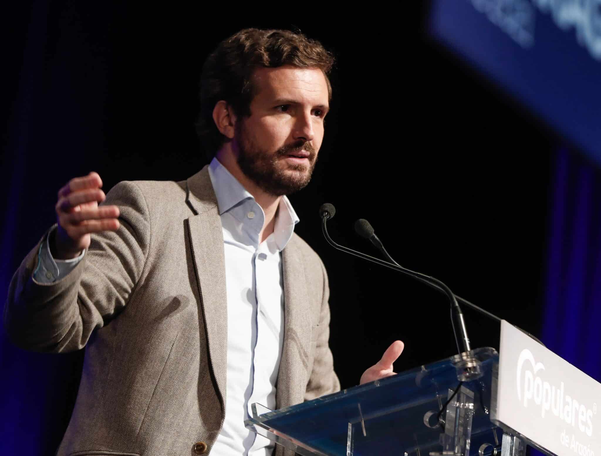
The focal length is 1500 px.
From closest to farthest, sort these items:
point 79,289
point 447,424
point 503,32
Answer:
1. point 447,424
2. point 79,289
3. point 503,32

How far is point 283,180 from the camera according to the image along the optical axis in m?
5.00

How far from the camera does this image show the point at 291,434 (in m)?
3.24

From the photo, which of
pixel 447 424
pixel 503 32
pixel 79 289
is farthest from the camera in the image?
pixel 503 32

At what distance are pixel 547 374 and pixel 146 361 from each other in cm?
129

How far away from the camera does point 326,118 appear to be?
7.84m

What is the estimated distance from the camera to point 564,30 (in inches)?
292

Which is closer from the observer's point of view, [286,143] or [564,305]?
[286,143]

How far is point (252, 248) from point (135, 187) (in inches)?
21.9

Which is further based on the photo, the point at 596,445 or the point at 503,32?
the point at 503,32

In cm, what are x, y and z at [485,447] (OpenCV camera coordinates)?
(42, 50, 342)

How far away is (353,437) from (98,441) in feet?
2.75

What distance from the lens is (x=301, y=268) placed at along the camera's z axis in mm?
5062

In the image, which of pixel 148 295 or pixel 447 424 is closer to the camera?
pixel 447 424

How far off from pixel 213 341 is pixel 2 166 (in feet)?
5.56

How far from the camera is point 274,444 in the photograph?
440 centimetres

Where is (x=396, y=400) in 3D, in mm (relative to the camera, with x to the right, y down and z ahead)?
(201, 360, 3131)

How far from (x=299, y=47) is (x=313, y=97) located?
8.4 inches

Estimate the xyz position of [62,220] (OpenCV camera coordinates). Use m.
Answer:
(-0.50, -0.01, 3.12)

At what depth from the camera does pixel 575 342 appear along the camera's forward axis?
25.6 feet

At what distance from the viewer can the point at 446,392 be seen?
3.07 m

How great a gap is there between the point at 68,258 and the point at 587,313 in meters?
5.05

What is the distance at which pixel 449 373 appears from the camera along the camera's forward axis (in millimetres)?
2998
